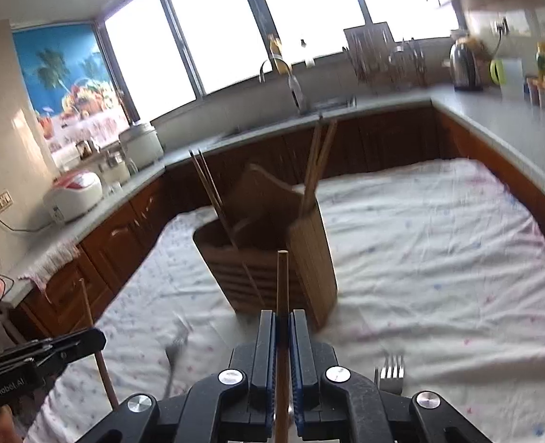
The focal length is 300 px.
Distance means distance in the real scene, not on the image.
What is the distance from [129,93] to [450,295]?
2644 mm

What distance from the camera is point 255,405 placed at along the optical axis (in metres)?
0.07

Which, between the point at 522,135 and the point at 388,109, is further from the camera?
the point at 388,109

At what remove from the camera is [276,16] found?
1671 millimetres

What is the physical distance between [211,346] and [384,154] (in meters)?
1.20

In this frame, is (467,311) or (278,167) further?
(278,167)

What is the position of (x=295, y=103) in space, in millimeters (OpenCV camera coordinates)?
(136, -706, 1672)

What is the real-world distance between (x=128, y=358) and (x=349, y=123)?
122.5cm

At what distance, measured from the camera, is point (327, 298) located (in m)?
0.35

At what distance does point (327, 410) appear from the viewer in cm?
6.3

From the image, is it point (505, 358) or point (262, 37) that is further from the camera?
point (262, 37)

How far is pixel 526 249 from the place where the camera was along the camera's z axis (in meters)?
0.30

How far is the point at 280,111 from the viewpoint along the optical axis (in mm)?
1870

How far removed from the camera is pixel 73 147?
1.60 metres

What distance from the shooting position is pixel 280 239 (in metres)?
0.36

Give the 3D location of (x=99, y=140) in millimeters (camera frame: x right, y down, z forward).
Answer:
(-1309, -636, 1919)

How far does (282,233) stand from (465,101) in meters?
1.04

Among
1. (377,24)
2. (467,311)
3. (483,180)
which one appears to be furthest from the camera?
(377,24)

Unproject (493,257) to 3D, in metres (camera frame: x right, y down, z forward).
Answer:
(0.299, 0.043, 0.317)

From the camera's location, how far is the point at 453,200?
0.47m

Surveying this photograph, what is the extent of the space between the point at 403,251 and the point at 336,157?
1.02m

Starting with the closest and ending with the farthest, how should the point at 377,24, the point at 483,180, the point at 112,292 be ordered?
1. the point at 483,180
2. the point at 112,292
3. the point at 377,24

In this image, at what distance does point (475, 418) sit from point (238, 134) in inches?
64.53
